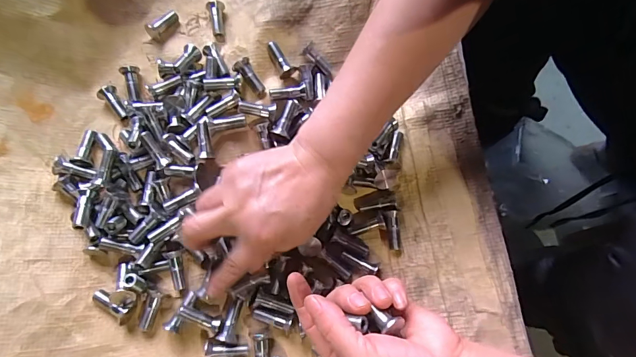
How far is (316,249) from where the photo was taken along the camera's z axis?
31.8cm

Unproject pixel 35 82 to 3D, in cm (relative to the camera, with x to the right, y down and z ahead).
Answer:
(-27.3, -9.2, 35.7)

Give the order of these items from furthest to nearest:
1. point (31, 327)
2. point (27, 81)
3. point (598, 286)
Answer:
point (27, 81) → point (31, 327) → point (598, 286)

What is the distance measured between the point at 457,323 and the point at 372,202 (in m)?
0.12

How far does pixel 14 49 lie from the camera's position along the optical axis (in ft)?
1.14

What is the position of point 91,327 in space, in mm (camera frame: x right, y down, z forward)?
(-188, 124, 304)

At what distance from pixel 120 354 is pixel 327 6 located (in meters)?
0.36

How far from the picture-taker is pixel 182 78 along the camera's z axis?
36.9cm

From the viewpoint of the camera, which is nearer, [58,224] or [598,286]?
[598,286]

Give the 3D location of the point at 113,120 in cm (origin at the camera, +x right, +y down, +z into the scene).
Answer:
(-20.5, -5.8, 37.1)

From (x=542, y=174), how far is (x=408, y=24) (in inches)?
13.27

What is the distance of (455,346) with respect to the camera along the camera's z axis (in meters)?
0.23

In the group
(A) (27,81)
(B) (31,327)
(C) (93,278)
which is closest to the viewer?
(B) (31,327)

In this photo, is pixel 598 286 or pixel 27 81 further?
pixel 27 81

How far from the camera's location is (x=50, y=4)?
348 millimetres

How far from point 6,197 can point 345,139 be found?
0.991ft

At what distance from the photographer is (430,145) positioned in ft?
1.16

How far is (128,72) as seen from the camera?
14.65 inches

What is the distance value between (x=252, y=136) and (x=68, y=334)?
0.22 m

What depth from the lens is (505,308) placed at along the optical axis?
0.996 feet

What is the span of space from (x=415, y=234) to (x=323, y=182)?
0.353ft

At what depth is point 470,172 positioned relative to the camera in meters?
0.34
